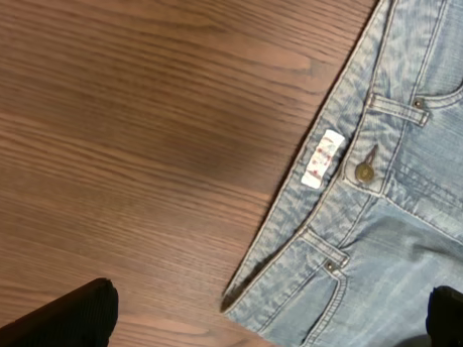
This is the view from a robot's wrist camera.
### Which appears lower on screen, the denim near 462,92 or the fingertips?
The fingertips.

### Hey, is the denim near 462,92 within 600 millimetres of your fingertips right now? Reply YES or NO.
YES.

